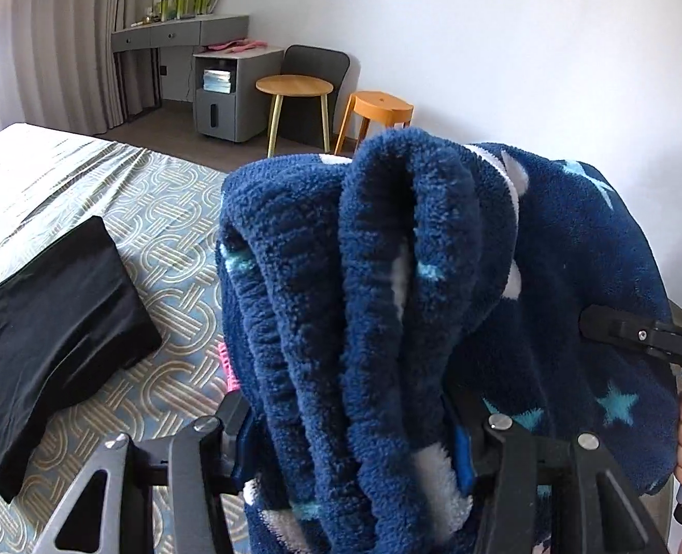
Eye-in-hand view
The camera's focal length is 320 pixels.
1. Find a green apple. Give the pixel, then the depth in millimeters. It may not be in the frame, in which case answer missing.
missing
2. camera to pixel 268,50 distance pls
approximately 1357 mm
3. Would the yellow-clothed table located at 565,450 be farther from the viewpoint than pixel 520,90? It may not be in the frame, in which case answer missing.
missing
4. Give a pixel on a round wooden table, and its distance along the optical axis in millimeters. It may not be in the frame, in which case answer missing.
294,84, 1357 mm
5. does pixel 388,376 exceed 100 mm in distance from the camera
no
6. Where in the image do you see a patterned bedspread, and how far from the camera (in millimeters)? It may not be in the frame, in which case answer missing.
167,203, 380 mm
